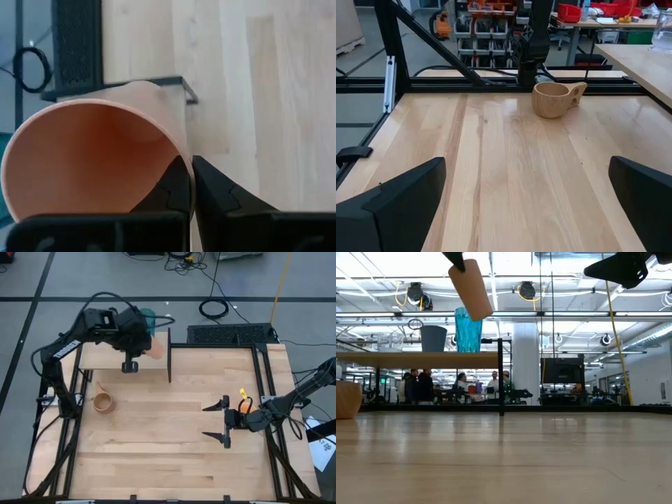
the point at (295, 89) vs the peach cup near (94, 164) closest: The peach cup near (94, 164).
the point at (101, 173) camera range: 14.7 cm.
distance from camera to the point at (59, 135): 11.9 cm.
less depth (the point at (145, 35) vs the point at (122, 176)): The point at (122, 176).
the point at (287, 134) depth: 39.3 cm.
